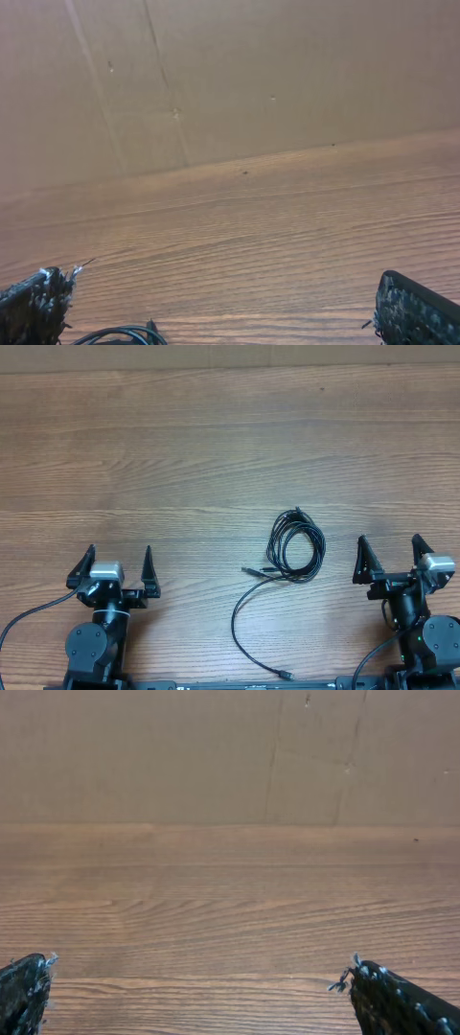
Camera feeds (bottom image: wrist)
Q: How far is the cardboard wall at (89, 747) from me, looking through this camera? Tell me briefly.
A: The estimated depth of the cardboard wall at (89, 747) from the camera is 531 mm.
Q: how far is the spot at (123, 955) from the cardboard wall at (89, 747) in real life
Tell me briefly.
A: The Euclidean distance from the cardboard wall at (89, 747) to the spot at (123, 955) measures 396 mm.
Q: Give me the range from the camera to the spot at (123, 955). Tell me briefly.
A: The distance between the lens and the spot at (123, 955) is 313 mm.
